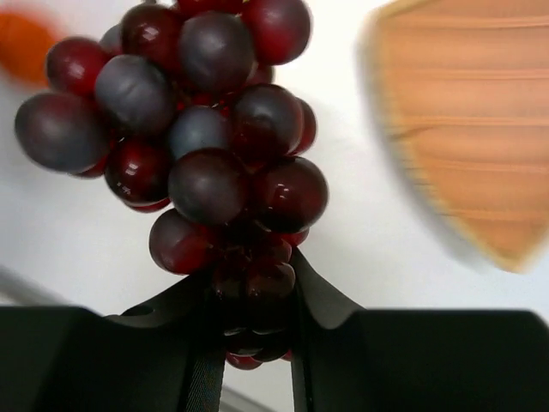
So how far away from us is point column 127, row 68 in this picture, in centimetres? Its depth is about 9.0 cm.
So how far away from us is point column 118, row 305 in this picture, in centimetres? Its depth is about 37.7 cm.
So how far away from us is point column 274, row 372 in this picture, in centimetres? Its depth is about 37.1 cm.
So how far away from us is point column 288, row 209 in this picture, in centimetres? Its depth is about 10.0 cm.
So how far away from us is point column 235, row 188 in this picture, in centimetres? Its depth is about 9.6 cm.
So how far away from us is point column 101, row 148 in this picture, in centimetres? Its depth is about 9.5 cm.
